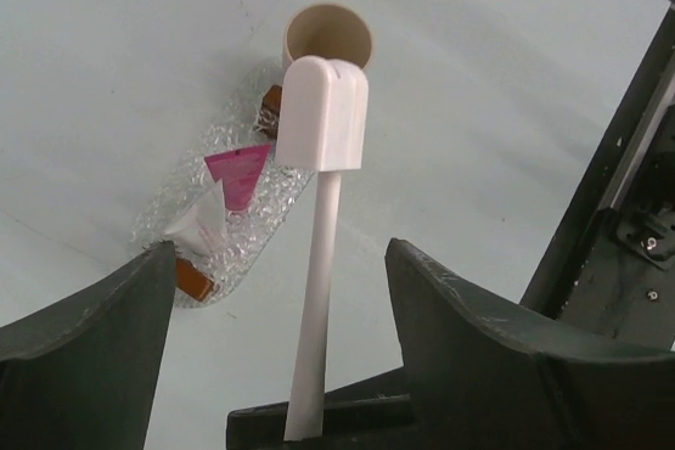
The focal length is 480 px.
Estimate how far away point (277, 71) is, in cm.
51.6
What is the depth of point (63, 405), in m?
0.086
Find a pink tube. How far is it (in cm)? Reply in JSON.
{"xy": [238, 167], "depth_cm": 33.1}
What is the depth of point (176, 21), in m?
0.517
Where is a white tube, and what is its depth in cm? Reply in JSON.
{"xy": [305, 404], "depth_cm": 13.7}
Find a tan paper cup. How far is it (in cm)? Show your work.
Pixel: (330, 32)
Endpoints: (285, 36), (371, 36)
Apparent size = 371 − 285 = 86 px
True size ≈ 7.7 cm
Distance from the camera = focal length × true size ÷ apparent size = 480 × 7.7 ÷ 86 = 43.0 cm
